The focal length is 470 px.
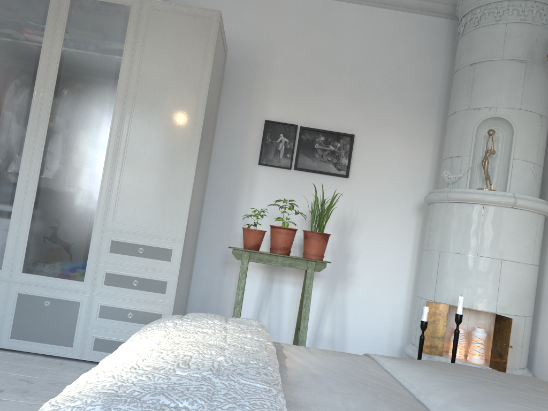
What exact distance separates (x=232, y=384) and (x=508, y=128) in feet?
9.09

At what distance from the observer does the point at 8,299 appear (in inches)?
108

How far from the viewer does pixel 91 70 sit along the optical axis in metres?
5.65

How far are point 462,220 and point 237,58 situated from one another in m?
2.01

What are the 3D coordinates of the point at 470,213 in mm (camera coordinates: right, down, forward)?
(1193, -6, 2879)

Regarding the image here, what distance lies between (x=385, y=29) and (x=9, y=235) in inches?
117

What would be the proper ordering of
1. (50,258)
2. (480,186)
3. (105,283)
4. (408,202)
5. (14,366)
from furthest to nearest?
1. (50,258)
2. (408,202)
3. (480,186)
4. (105,283)
5. (14,366)

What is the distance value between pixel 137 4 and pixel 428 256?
94.3 inches

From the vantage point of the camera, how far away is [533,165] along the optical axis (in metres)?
2.92

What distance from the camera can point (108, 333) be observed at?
275 centimetres

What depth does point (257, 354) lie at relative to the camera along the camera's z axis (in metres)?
1.06

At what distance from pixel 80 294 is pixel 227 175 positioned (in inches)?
52.9

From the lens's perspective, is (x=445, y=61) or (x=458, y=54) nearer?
(x=458, y=54)

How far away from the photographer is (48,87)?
9.20 ft

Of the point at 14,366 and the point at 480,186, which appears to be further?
the point at 480,186

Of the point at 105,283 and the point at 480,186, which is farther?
the point at 480,186

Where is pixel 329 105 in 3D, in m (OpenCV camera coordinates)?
(0.42, -0.83, 3.61)

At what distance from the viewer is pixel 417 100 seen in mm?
3631

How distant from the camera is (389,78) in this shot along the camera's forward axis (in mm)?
3631

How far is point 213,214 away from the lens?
354cm

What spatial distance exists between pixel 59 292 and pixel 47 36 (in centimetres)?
152

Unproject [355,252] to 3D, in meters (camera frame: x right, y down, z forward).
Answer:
(0.61, 0.29, 3.56)

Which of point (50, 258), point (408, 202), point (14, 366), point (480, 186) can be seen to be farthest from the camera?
point (50, 258)
